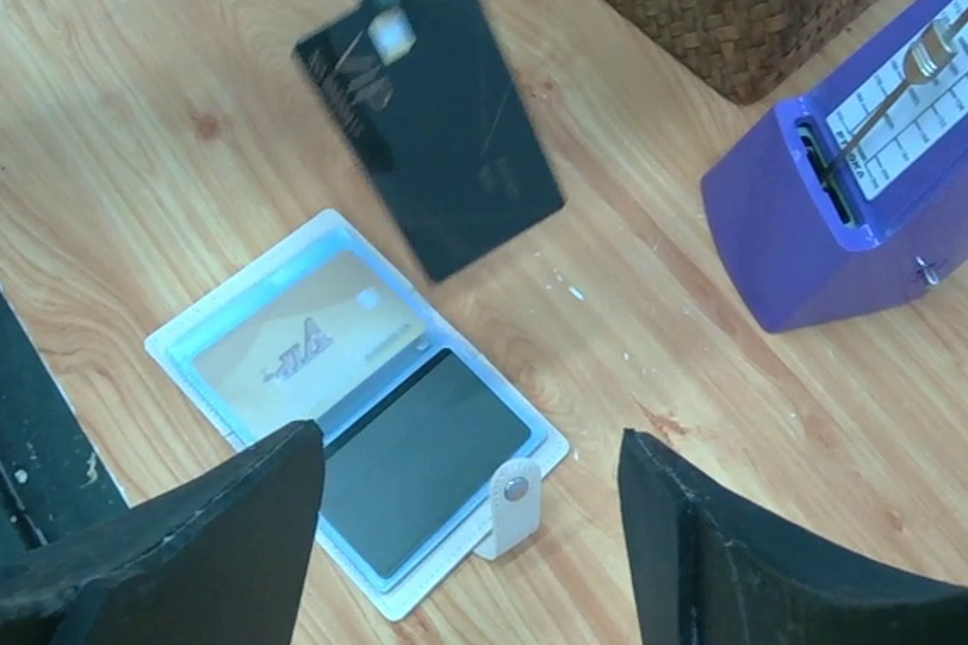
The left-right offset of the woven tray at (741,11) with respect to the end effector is 13 cm right.
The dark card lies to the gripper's left.
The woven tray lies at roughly 37 cm from the camera.
